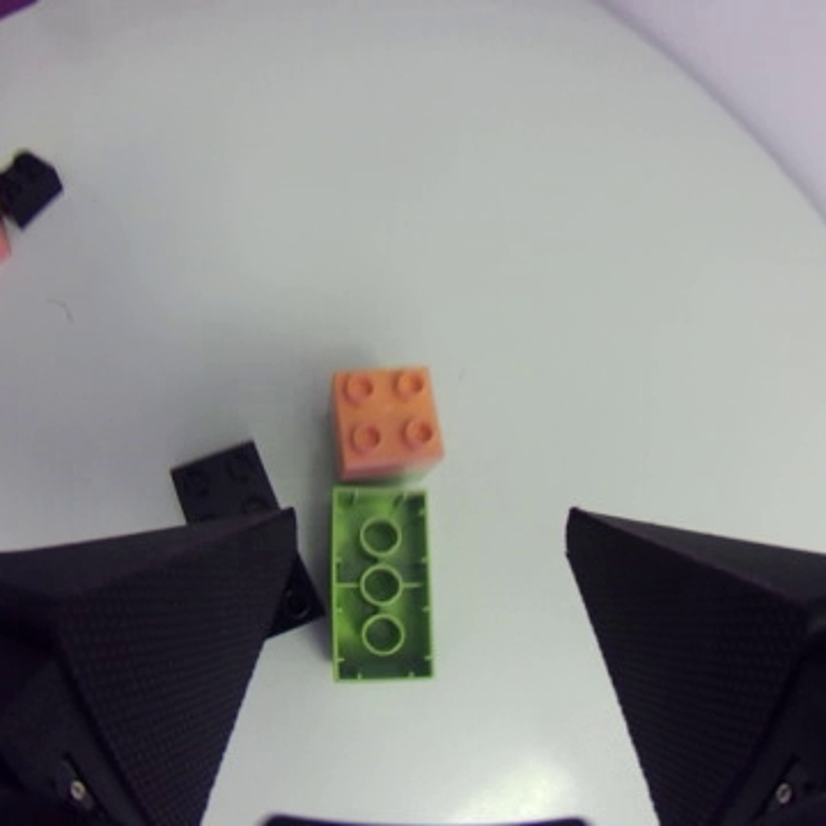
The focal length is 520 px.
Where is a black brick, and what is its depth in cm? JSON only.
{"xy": [235, 487], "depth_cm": 15.9}
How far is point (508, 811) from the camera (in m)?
0.15
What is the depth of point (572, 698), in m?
0.17
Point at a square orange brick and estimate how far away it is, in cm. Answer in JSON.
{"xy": [386, 421], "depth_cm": 15.9}
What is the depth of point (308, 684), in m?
0.15
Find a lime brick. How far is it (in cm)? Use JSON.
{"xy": [379, 579], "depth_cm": 15.8}
